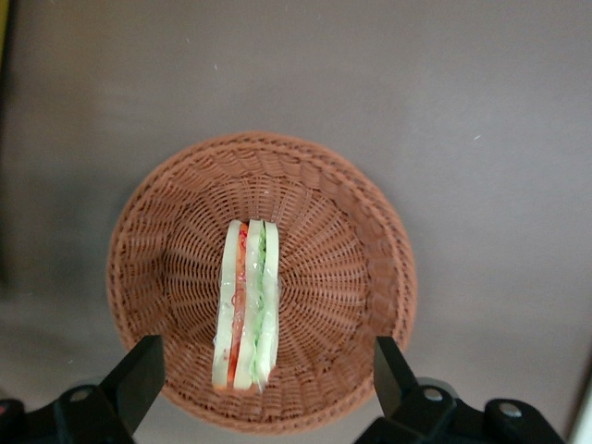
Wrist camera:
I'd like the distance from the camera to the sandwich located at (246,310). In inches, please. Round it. 12
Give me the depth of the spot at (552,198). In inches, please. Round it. 14
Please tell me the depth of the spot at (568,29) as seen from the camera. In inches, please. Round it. 13
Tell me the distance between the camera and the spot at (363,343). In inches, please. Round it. 14
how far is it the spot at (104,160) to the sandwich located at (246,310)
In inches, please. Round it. 9
